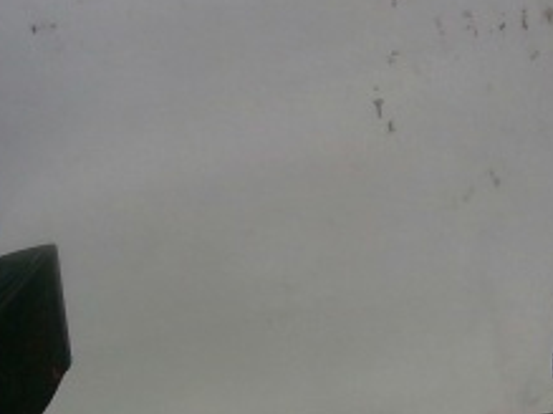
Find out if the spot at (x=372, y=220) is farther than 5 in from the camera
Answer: Yes
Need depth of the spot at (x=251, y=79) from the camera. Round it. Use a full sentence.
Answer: Relative to the camera, the spot at (x=251, y=79) sits at a depth of 9 in.
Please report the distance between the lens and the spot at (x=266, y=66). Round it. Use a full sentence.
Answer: The image puts the spot at (x=266, y=66) at a depth of 9 in.
